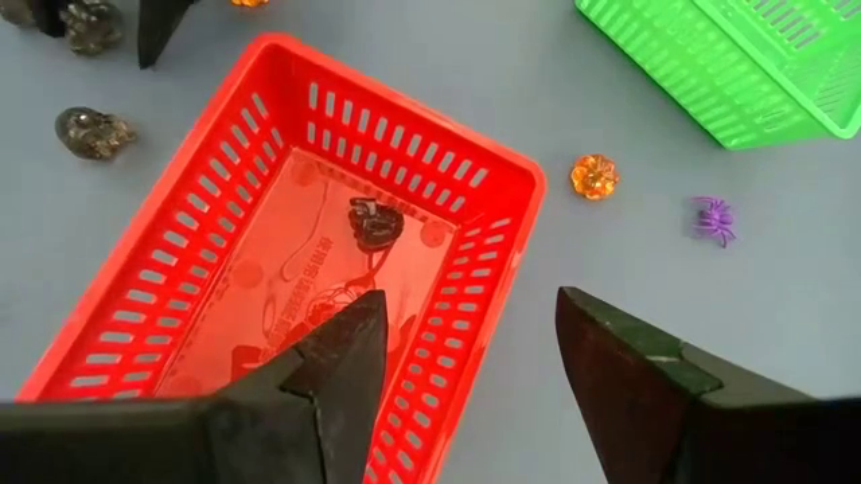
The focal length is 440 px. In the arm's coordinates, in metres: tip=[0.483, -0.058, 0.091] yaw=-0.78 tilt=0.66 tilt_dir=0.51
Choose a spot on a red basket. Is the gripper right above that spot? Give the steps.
Red basket: at (269, 256)
Spot straight below the gripper: (413, 332)
Offset right in the picture ≈ -0.061 m
Offset up in the picture ≈ 0.031 m
Picture right, in the arm's axes = (cos(yaw), sin(yaw)) = (cos(-0.78), sin(-0.78)) = (0.711, -0.703)
Picture up, in the arm's axes = (-sin(yaw), cos(yaw)) = (0.703, 0.711)
Move = offset right · picture right + offset up · picture up = -0.061 · (0.711, -0.703) + 0.031 · (0.703, 0.711) = (-0.022, 0.065) m
Target = tip + move = (0.483, -0.058) + (-0.022, 0.065) = (0.461, 0.007) m
Length of the move = √((-0.022)² + 0.065²) = 0.069 m
Lined up (within 0.02 m)? 0.069 ≥ 0.02, so no
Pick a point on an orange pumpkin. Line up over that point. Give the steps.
Orange pumpkin: at (593, 175)
Spot straight below the gripper: (413, 332)
Offset right in the picture ≈ 0.092 m
Offset up in the picture ≈ 0.079 m
Picture right, in the arm's axes = (cos(yaw), sin(yaw)) = (cos(-0.78), sin(-0.78)) = (0.711, -0.703)
Picture up, in the arm's axes = (-sin(yaw), cos(yaw)) = (0.703, 0.711)
Move = offset right · picture right + offset up · picture up = 0.092 · (0.711, -0.703) + 0.079 · (0.703, 0.711) = (0.121, -0.009) m
Target = tip + move = (0.483, -0.058) + (0.121, -0.009) = (0.604, -0.067) m
Length of the move = √(0.121² + (-0.009)²) = 0.121 m
Already lined up (within 0.02 m)? 0.121 ≥ 0.02, so no
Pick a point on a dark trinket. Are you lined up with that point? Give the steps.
Dark trinket: at (374, 221)
Spot straight below the gripper: (413, 332)
Offset right in the picture ≈ -0.019 m
Offset up in the picture ≈ 0.046 m
Picture right, in the arm's axes = (cos(yaw), sin(yaw)) = (cos(-0.78), sin(-0.78)) = (0.711, -0.703)
Picture up, in the arm's axes = (-sin(yaw), cos(yaw)) = (0.703, 0.711)
Move = offset right · picture right + offset up · picture up = -0.019 · (0.711, -0.703) + 0.046 · (0.703, 0.711) = (0.019, 0.046) m
Target = tip + move = (0.483, -0.058) + (0.019, 0.046) = (0.502, -0.012) m
Length of the move = √(0.019² + 0.046²) = 0.050 m
Lined up (within 0.02 m)? 0.050 ≥ 0.02, so no
